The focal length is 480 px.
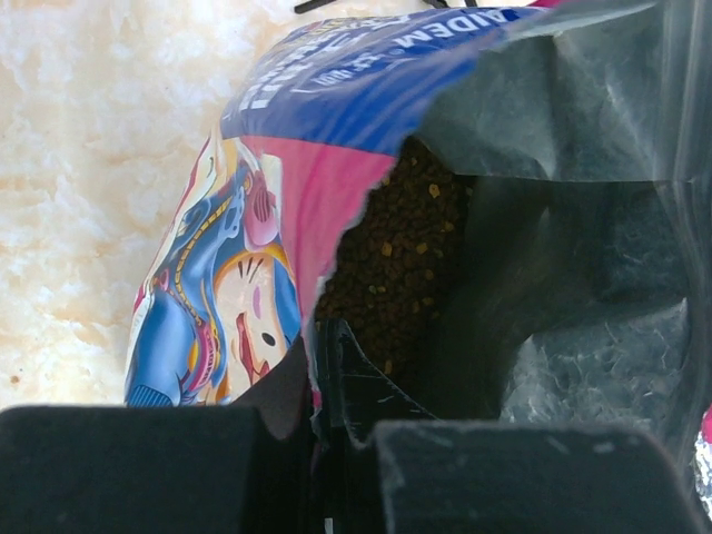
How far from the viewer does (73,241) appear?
37.4cm

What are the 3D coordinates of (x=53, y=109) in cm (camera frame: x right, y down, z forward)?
(-24.0, -12.5, 36.4)

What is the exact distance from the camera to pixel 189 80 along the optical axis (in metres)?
0.378

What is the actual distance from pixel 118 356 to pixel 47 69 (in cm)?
23.6

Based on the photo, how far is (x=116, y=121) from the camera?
37.2 centimetres

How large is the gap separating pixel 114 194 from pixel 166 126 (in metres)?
0.069

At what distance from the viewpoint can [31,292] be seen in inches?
14.66

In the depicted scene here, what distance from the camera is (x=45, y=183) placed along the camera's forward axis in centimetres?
36.7

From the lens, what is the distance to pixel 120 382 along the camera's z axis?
388 mm

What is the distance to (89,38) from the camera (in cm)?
36.4

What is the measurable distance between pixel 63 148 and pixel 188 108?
4.10 inches

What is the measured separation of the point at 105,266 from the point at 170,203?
75 millimetres

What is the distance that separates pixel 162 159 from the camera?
37.9 centimetres

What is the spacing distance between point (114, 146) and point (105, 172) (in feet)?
0.074

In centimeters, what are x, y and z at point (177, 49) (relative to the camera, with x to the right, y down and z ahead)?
(-14.3, -17.4, 37.4)

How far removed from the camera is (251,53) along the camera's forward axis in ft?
1.256

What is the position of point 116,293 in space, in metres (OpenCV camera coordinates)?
(-0.197, 0.022, 0.382)

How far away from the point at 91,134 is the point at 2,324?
0.562ft
